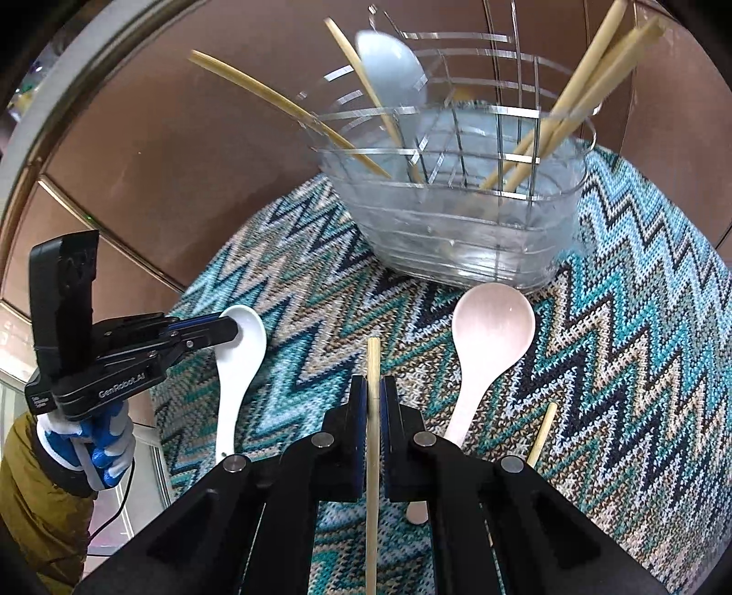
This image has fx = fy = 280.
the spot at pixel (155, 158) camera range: 195 mm
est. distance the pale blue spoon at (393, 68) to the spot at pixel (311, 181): 223 mm
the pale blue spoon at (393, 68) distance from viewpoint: 83 mm
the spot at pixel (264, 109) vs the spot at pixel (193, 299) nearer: the spot at pixel (264, 109)
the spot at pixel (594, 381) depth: 129 mm
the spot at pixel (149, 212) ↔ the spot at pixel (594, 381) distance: 438 mm
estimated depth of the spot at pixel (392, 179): 113 mm
